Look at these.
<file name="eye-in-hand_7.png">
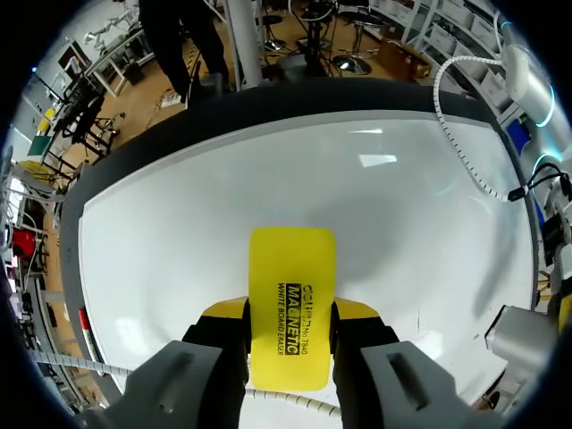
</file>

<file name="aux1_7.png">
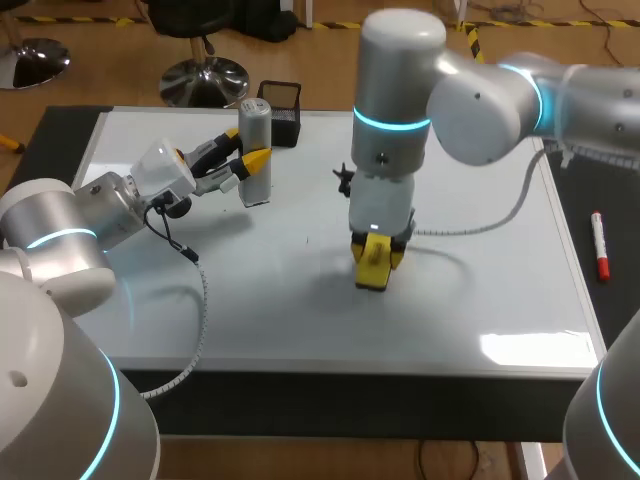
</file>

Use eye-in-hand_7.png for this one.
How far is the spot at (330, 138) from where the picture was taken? 17.6 centimeters
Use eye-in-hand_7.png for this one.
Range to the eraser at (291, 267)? 9.4 centimeters
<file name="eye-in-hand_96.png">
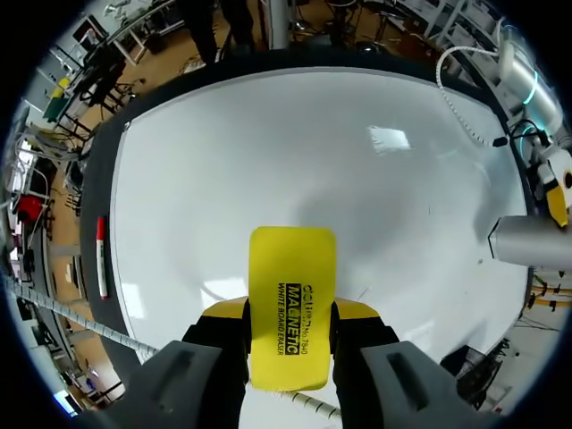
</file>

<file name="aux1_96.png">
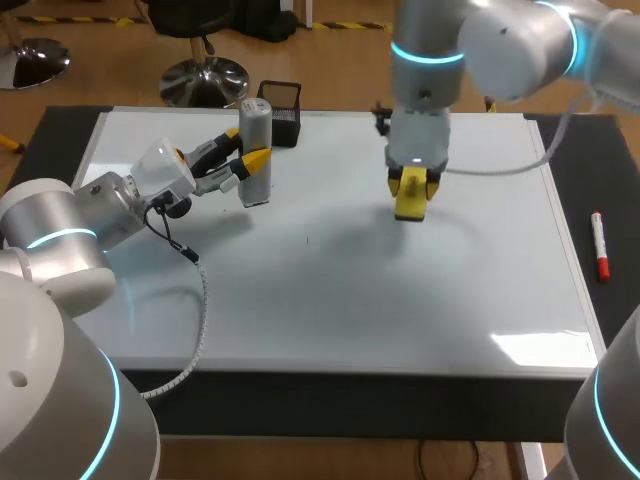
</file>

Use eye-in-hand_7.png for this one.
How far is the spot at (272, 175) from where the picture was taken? 16.8 centimeters
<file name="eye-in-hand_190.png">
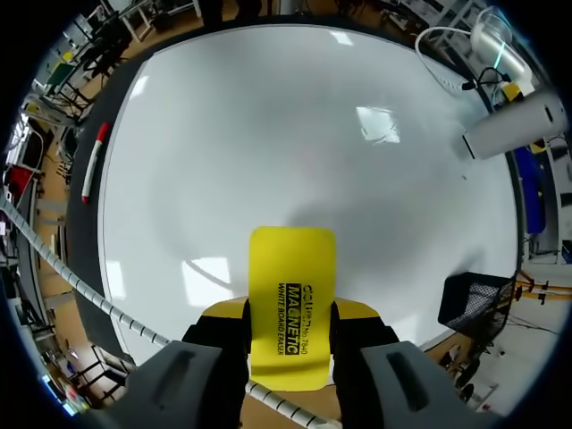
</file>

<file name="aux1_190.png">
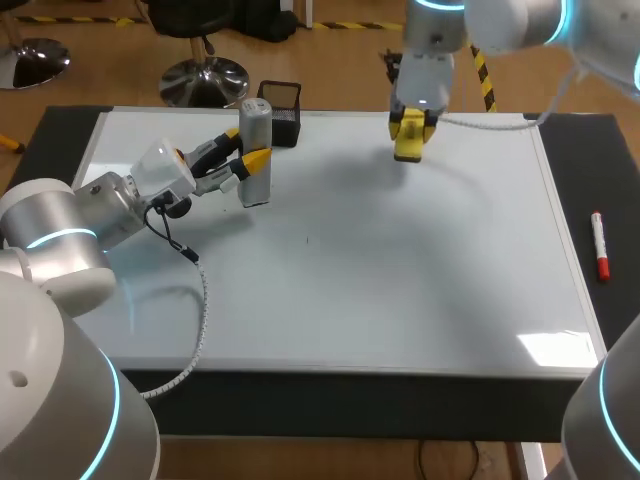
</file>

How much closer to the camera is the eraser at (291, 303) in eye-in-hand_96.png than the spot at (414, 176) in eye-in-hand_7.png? 7.7 centimeters
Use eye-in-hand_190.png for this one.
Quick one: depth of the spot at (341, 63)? 20.6 centimeters
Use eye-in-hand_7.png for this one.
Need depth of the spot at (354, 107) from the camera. 18.6 centimeters
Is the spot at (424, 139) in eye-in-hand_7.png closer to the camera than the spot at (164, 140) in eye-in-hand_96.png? yep
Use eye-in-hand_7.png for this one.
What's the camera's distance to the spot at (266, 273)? 9.3 centimeters
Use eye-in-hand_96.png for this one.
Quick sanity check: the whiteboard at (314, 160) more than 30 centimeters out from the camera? nope
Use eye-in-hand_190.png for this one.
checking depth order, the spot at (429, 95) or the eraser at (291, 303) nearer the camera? the eraser at (291, 303)
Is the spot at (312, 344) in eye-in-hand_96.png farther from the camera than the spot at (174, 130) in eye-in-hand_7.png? nope
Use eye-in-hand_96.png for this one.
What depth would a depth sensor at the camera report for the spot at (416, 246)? 18.0 centimeters
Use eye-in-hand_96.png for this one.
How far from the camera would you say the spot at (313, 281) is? 9.5 centimeters
